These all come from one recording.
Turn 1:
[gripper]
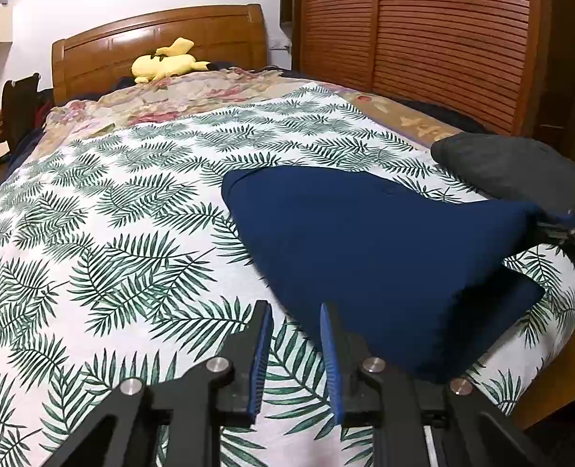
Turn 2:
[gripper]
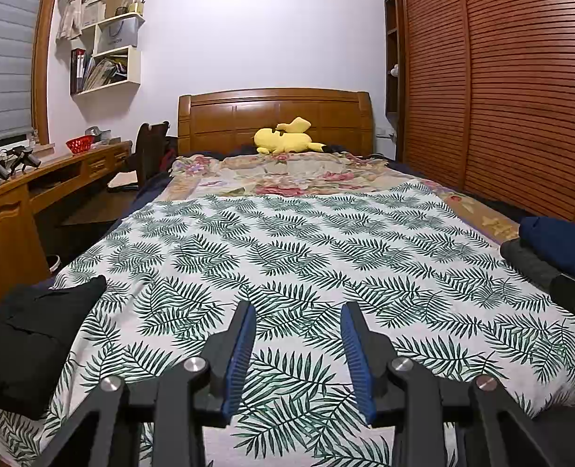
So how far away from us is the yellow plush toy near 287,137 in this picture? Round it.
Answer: About 186 cm
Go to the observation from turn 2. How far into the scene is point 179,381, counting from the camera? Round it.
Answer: About 7 cm
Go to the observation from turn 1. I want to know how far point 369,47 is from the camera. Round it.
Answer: About 100 cm
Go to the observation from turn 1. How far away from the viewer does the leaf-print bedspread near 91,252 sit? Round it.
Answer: About 34 cm
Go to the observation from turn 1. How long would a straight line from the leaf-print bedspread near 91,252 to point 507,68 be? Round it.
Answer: About 104 cm
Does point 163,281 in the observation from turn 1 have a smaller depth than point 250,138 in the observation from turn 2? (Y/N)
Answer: Y
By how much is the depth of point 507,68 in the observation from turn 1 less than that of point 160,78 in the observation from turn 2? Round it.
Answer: 129 cm
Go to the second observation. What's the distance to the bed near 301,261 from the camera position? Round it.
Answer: About 66 cm
